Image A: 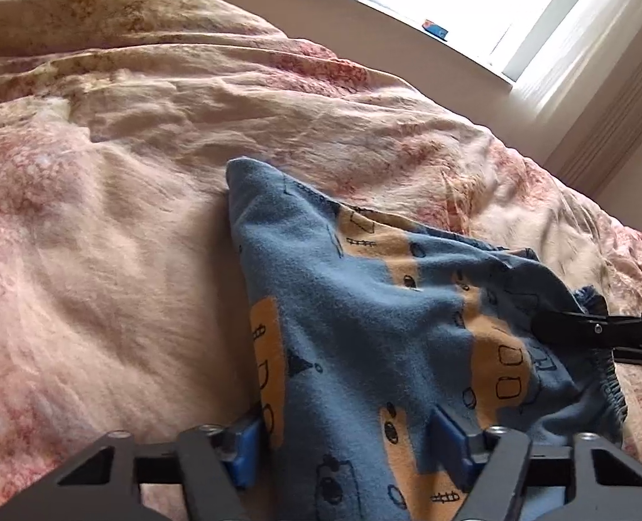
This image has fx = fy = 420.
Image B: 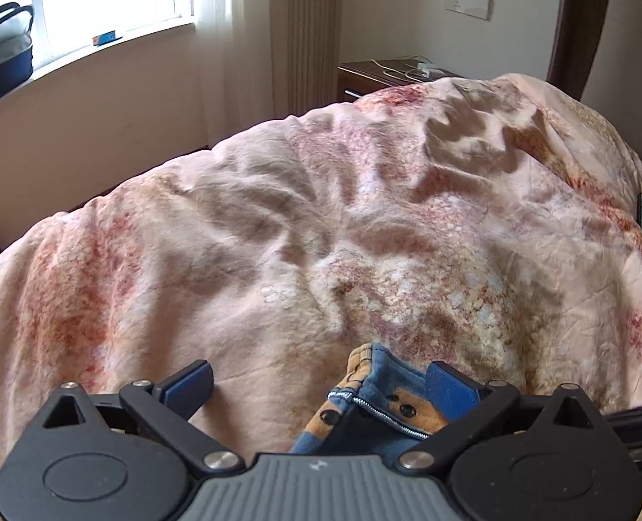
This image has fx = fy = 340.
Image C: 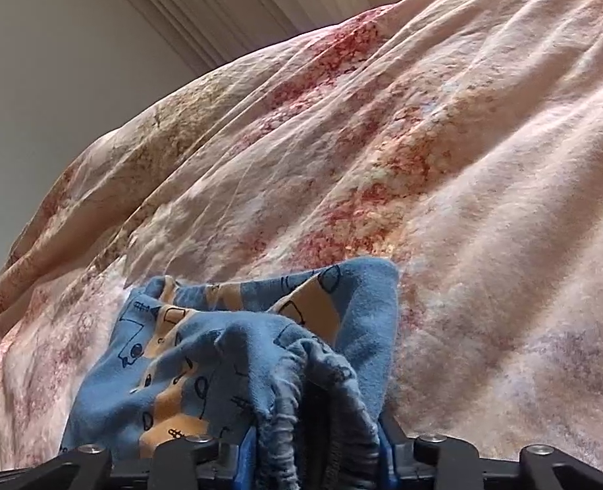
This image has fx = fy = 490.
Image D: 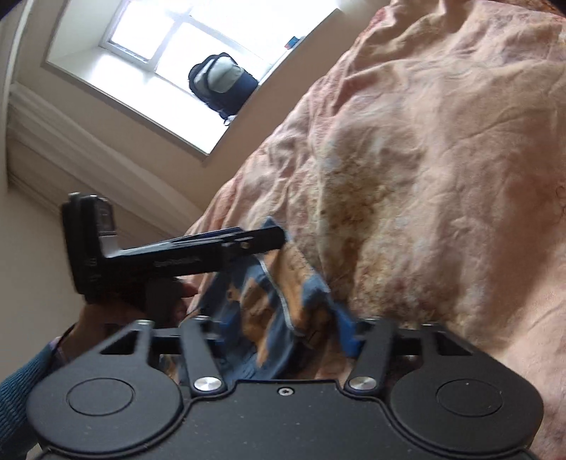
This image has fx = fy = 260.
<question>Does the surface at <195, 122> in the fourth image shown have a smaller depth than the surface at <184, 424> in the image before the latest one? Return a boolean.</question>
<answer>False</answer>
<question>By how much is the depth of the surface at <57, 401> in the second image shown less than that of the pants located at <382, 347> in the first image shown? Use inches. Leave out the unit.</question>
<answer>3.3</answer>
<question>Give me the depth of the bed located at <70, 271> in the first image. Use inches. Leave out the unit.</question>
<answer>5.6</answer>
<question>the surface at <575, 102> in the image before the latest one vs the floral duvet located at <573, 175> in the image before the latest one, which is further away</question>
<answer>surface at <575, 102> in the image before the latest one</answer>
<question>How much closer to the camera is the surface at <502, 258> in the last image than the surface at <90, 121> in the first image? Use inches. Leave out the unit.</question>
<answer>4.9</answer>
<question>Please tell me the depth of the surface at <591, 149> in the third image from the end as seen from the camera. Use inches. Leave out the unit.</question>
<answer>14.0</answer>
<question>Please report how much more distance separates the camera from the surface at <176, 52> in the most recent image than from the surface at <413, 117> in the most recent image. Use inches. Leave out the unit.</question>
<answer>59.2</answer>
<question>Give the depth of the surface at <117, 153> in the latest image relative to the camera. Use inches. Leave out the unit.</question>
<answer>57.6</answer>
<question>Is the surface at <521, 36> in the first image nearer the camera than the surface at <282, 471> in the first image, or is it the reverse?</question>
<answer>surface at <282, 471> in the first image</answer>
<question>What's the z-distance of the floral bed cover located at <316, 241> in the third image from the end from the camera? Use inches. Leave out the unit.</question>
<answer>8.4</answer>
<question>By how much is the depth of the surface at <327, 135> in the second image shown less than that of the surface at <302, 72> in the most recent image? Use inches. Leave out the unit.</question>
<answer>36.9</answer>
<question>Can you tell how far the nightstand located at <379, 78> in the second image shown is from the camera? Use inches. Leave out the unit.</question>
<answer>33.0</answer>
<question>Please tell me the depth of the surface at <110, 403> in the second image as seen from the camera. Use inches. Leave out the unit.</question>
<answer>3.0</answer>
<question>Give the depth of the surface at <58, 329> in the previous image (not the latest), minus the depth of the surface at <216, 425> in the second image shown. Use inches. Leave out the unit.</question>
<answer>11.9</answer>
